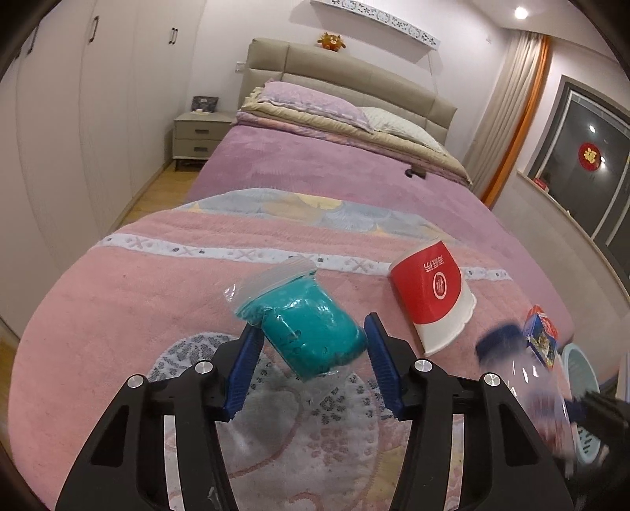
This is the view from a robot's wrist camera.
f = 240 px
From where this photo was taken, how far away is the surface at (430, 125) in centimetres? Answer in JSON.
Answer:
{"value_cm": 178.1}
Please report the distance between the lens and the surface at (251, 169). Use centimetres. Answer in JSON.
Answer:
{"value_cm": 73.0}
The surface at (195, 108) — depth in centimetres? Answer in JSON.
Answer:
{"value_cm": 154.7}
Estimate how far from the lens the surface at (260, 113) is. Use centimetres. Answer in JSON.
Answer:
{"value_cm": 111.2}
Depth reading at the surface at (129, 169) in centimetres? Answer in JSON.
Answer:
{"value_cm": 102.2}
